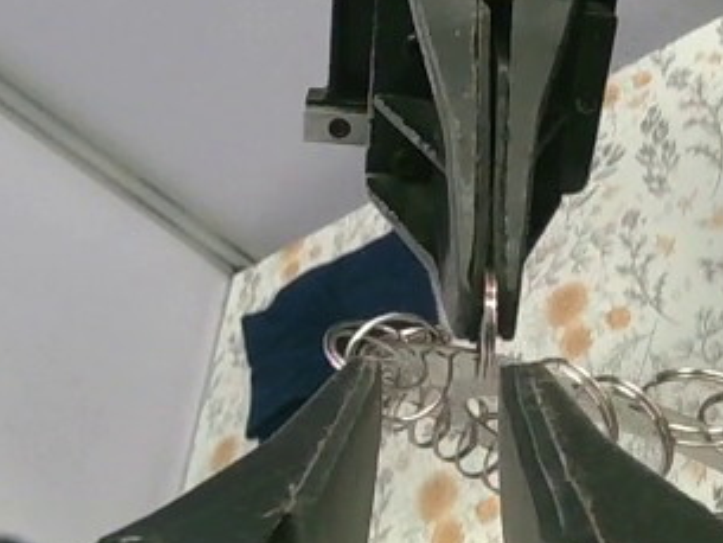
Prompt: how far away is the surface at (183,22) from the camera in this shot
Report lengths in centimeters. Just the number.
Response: 92.5

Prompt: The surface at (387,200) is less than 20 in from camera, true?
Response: Yep.

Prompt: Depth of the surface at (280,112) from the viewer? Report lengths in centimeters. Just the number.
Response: 99.9

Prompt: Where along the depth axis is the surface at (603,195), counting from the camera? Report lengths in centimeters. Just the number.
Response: 76.6

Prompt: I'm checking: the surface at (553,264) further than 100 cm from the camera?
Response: Nope.

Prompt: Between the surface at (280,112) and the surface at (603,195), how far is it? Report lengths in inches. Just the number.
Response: 15.2

